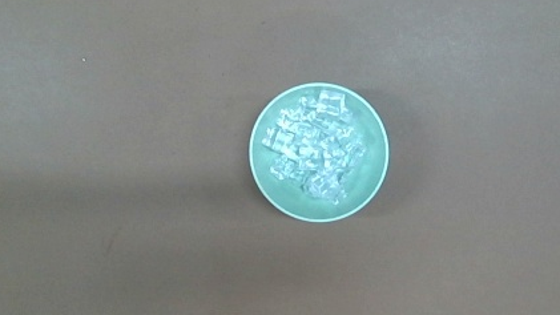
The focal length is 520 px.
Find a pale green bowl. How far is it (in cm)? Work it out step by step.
Location: (283, 194)
Endpoints: (319, 83), (319, 221)
Size in pixels = 221 - 83 = 138 px
True size ≈ 13.7 cm
Depth = focal length × true size / size in pixels = 520 × 13.7 / 138 = 51.6 cm
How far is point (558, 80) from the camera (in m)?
0.526
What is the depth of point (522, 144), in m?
0.538
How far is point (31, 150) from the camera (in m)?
0.563
